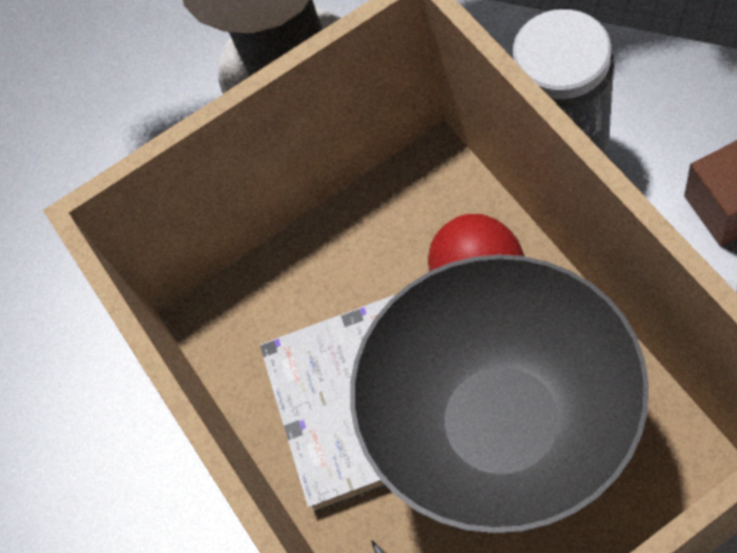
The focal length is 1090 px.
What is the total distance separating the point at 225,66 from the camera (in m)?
0.91

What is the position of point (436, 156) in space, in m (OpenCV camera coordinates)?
(0.055, -0.097, 0.873)

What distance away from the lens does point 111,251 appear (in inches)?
30.04

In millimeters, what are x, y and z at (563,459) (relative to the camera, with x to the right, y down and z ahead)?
(122, 114, 676)

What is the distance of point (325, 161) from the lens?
2.729 feet

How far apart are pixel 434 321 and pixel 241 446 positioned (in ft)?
0.56

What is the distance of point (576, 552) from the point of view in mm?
727

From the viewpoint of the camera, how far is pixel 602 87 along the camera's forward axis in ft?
2.39

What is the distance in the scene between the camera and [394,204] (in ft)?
2.83

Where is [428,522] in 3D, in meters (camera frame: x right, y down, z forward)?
(0.041, 0.170, 0.752)

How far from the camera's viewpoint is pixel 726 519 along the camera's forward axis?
1.967 feet

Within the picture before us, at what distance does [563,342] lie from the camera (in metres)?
0.70

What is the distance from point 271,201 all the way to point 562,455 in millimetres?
299

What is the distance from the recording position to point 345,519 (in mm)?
763
